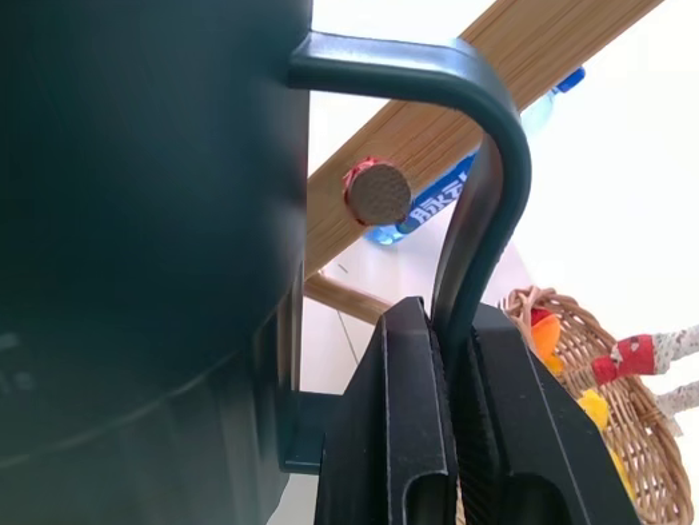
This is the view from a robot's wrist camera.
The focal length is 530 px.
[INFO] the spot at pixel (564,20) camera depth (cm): 11
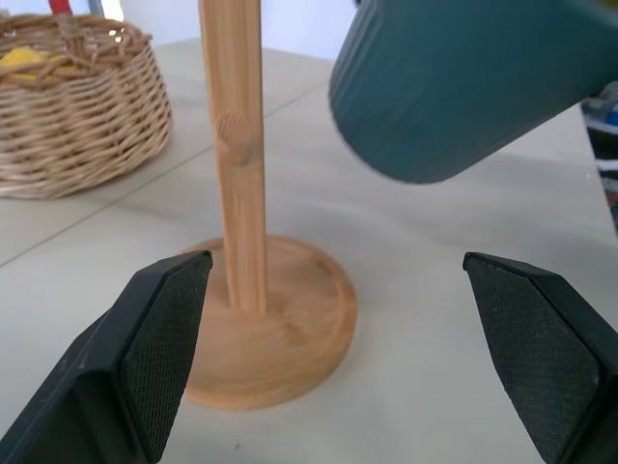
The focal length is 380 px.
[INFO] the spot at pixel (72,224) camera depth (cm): 29
